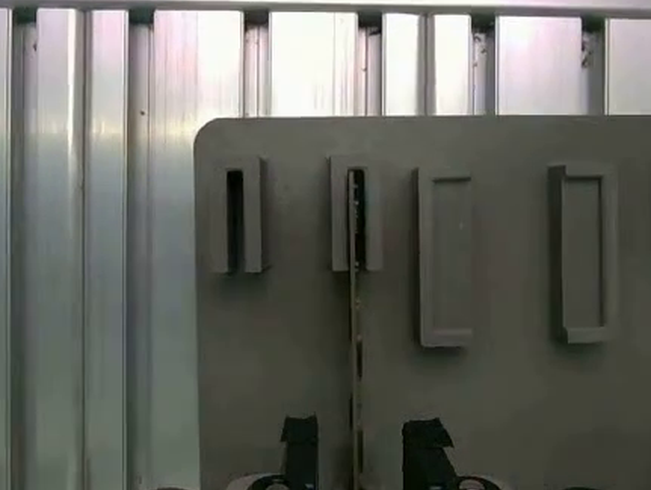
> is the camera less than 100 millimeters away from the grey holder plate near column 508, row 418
No.
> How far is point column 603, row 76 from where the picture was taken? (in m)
Approx. 0.21 meters.
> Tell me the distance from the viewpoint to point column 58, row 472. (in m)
Approx. 0.21 meters.
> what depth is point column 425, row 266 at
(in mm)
Approx. 191 millimeters.
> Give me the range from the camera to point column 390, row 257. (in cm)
Approx. 20 centimeters.
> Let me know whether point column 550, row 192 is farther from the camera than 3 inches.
Yes.
